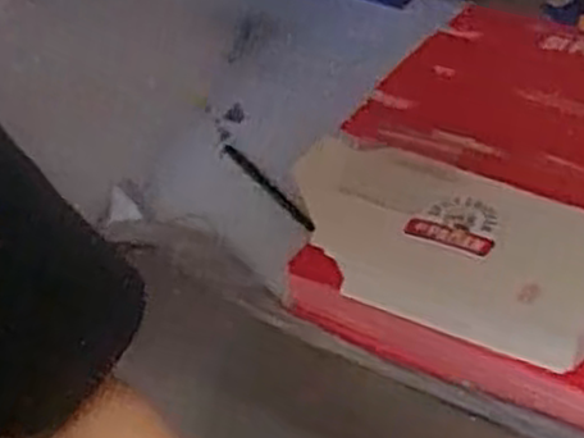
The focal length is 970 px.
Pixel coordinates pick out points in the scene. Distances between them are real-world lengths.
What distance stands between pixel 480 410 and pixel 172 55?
1.604ft

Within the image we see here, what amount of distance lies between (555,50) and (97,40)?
1.422ft

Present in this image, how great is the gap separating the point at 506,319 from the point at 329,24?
1.466 ft

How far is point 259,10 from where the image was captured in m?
0.97

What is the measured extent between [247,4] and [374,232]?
378mm

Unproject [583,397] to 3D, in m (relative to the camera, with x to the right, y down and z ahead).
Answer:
(0.188, 0.115, 0.613)

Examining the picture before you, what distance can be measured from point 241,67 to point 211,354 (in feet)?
1.15

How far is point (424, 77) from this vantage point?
80.5 cm

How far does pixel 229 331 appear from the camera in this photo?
0.72 meters

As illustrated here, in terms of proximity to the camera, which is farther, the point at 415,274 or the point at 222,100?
the point at 222,100

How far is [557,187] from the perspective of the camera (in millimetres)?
699

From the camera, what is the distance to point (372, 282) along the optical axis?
67.8 cm

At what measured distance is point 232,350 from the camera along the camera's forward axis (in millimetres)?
707

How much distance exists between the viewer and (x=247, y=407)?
67.4cm

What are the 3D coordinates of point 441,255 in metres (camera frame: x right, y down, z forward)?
(0.102, 0.025, 0.658)

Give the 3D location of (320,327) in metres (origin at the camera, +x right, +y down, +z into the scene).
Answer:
(0.021, 0.079, 0.704)

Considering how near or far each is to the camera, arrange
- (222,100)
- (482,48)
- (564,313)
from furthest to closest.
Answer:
1. (222,100)
2. (482,48)
3. (564,313)

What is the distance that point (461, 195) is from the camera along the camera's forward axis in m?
0.69

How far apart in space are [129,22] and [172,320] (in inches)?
14.33

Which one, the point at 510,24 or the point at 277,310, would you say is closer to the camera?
the point at 277,310

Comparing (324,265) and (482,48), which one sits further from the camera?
(482,48)

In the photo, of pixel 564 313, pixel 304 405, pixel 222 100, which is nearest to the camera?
pixel 564 313

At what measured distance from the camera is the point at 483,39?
84.1 centimetres
